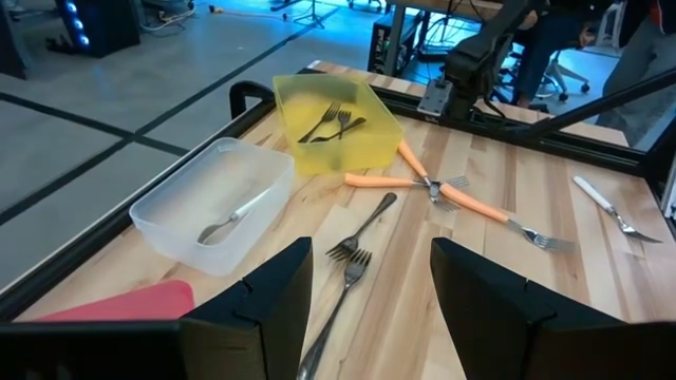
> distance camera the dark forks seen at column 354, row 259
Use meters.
Around 0.433 meters.
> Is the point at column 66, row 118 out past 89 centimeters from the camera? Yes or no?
yes
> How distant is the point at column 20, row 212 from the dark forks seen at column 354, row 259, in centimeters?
They're about 182.2 centimeters apart.
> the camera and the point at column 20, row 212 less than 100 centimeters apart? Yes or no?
no
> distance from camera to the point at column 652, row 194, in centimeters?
The camera is 59.4 centimeters from the point at column 652, row 194.
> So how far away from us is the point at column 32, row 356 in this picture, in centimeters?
3.6 centimeters from the camera.
